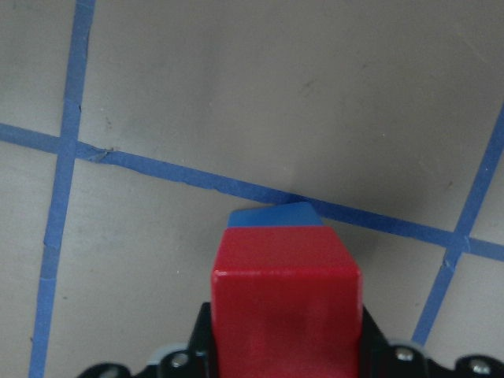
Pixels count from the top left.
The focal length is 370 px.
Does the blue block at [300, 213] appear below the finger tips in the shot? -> no
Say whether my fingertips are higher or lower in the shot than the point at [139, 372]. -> higher
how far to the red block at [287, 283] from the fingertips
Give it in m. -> ~0.047 m
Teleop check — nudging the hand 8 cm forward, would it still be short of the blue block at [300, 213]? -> no
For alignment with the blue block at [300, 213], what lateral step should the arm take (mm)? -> 13 mm to the right
